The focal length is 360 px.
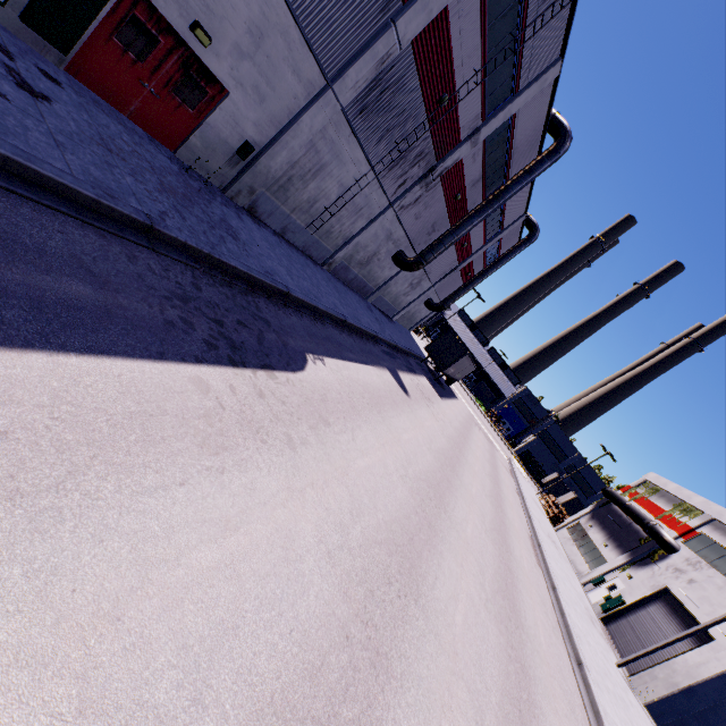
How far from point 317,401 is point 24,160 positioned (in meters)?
6.29

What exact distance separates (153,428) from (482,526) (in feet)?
44.2

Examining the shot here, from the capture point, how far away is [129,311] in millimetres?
5199

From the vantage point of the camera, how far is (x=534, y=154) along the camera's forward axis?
2389cm

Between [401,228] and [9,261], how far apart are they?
20.2 meters

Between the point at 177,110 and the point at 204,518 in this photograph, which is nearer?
the point at 204,518

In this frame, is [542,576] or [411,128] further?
[542,576]

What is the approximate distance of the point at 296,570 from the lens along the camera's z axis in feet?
15.4

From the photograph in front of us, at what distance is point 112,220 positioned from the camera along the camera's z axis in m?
6.18

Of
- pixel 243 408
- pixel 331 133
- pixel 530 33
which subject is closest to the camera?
pixel 243 408

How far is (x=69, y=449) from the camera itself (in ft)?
10.9

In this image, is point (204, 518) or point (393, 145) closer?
point (204, 518)

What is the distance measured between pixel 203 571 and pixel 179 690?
0.94 metres

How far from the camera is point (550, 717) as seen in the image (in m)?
8.28

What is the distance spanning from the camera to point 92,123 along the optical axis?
7.46 metres

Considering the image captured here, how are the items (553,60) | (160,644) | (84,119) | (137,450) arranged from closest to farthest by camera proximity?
1. (160,644)
2. (137,450)
3. (84,119)
4. (553,60)

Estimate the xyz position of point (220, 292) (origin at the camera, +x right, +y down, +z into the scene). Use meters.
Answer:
(-3.17, -1.58, 8.07)

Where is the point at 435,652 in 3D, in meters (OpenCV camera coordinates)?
(1.21, 4.87, 6.11)

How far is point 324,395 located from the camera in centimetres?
931

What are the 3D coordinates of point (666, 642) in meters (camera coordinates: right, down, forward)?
(14.04, 12.94, 16.80)

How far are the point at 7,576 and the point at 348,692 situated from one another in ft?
12.0

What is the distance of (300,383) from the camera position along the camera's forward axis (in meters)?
8.48

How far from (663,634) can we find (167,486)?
92.2ft
